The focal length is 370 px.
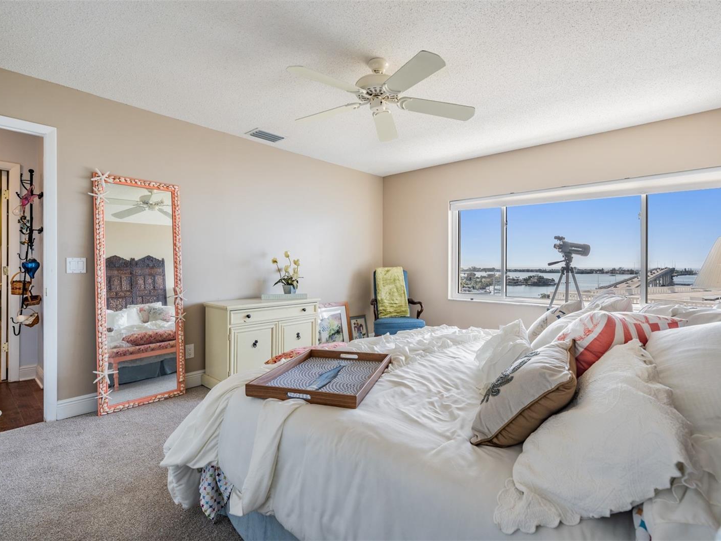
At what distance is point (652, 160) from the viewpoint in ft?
11.1

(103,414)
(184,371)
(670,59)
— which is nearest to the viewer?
(670,59)

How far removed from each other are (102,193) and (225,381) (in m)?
2.26

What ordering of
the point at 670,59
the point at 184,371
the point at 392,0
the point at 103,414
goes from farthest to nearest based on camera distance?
1. the point at 184,371
2. the point at 103,414
3. the point at 670,59
4. the point at 392,0

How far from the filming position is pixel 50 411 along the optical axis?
9.48 ft

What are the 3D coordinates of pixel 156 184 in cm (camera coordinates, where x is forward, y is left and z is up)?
(340, 181, 76)

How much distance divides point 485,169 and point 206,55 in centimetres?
328

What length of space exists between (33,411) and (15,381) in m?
1.17

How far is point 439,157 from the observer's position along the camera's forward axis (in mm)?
4605

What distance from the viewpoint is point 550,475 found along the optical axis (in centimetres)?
91

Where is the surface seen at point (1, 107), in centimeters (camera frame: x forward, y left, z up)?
(272, 251, 114)

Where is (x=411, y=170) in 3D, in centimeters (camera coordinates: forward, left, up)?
(527, -73, 142)

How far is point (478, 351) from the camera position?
78.7 inches

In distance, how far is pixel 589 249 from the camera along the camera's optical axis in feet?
12.9

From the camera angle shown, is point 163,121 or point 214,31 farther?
point 163,121

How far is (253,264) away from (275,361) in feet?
7.14

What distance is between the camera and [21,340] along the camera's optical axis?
3953mm

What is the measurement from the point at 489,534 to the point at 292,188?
4.11 metres

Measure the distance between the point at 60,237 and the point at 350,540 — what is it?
3107 millimetres

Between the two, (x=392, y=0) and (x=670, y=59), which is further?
(x=670, y=59)

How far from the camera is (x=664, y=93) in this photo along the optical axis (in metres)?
2.78

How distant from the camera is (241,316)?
3.45 m

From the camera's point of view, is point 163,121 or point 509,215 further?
point 509,215
